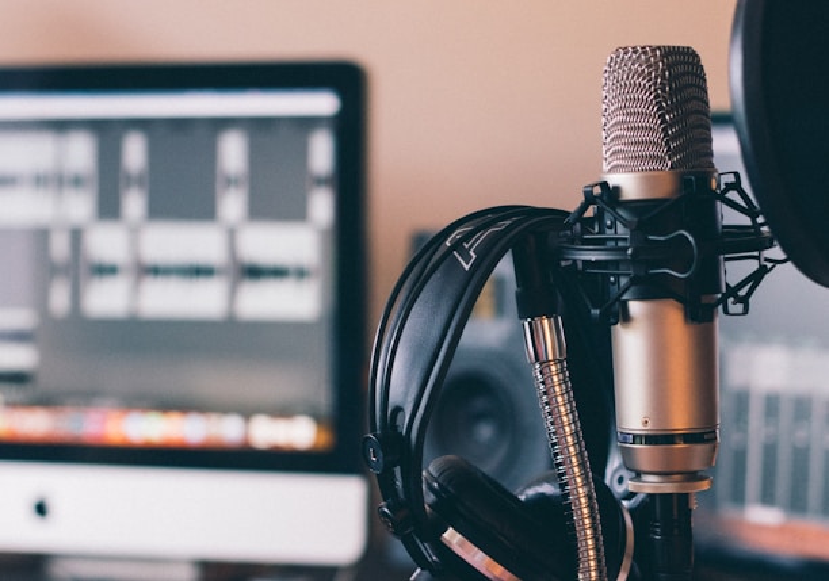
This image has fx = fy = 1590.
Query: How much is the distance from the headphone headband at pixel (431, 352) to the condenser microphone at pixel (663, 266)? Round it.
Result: 11 cm.
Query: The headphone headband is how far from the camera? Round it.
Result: 68 cm.
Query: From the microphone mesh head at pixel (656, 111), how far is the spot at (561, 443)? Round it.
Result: 15 cm.
